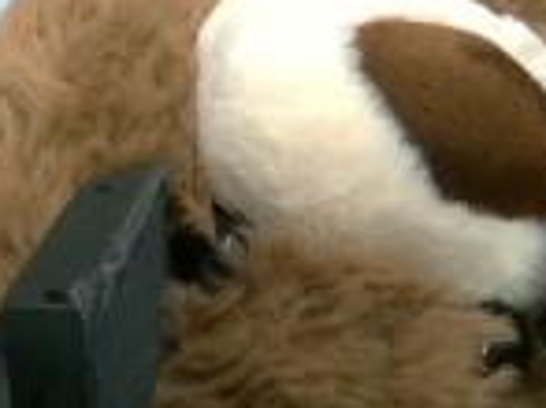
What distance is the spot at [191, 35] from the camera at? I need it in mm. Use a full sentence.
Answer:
From where the picture was taken, the spot at [191, 35] is about 101 mm away.
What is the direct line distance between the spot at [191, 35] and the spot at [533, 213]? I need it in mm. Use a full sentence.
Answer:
Measured point to point, the spot at [191, 35] and the spot at [533, 213] are 47 mm apart.
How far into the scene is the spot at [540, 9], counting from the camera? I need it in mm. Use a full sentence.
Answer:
The distance between the camera and the spot at [540, 9] comes out to 157 mm.
